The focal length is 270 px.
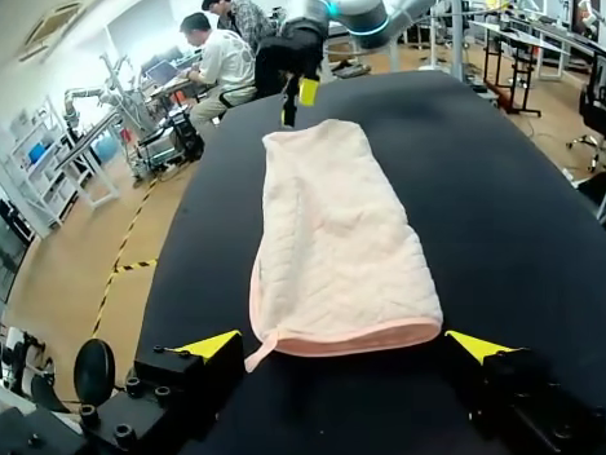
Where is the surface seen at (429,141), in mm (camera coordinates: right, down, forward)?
(217, -153, 425)

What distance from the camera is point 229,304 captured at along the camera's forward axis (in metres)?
0.318

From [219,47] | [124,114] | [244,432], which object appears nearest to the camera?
[244,432]

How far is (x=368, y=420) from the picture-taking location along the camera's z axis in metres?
0.193

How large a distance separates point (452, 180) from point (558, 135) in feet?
7.004

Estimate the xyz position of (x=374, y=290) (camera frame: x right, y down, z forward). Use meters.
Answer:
(0.062, 0.056, 0.232)

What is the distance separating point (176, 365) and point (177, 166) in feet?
8.505

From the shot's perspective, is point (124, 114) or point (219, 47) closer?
point (219, 47)

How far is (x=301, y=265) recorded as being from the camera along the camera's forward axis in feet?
0.907

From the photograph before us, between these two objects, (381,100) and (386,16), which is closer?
(386,16)

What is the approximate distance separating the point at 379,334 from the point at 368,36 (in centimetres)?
57.1

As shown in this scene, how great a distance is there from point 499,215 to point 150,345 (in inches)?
19.60

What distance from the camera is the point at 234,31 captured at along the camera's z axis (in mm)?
1534

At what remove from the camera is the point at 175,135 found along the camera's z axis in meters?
2.198

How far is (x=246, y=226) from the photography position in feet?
1.313

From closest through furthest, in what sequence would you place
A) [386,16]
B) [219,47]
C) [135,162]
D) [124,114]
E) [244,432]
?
[244,432]
[386,16]
[219,47]
[124,114]
[135,162]

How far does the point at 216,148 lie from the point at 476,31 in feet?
16.983

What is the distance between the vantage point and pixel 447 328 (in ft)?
0.741

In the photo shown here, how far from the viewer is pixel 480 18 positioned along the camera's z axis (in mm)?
2817

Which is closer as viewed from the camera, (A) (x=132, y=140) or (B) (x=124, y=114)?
(B) (x=124, y=114)

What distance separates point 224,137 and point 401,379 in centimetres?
63.8

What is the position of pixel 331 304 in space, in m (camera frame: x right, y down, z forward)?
(0.025, 0.071, 0.243)

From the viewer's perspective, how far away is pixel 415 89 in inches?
23.00
